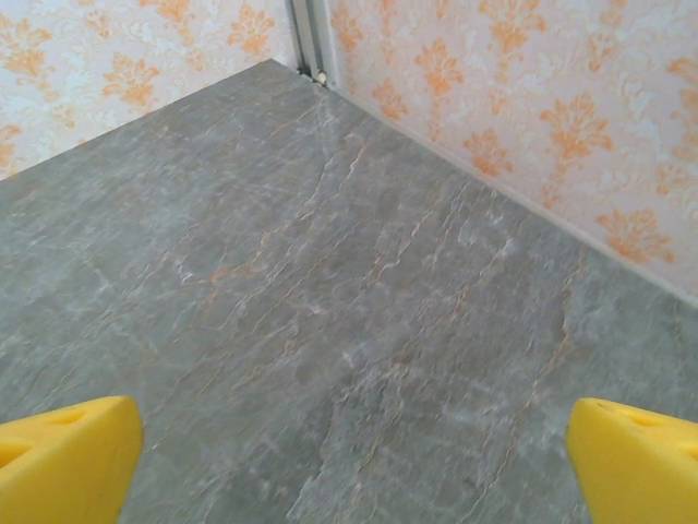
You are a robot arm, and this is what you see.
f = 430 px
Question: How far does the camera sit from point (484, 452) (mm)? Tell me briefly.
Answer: From the lens, point (484, 452) is about 211 millimetres away.

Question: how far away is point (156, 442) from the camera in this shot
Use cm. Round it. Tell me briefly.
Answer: In this image, the depth of point (156, 442) is roughly 23 centimetres.

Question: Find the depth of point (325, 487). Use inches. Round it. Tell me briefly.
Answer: Point (325, 487) lies at roughly 8 inches from the camera.

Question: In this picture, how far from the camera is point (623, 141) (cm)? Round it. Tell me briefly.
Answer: Along the camera's viewing axis, point (623, 141) is 29 centimetres out.

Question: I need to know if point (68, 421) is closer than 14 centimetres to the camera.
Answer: yes

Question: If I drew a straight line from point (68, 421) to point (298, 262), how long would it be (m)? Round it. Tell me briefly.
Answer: Point (298, 262) lies at a distance from point (68, 421) of about 0.23 metres.

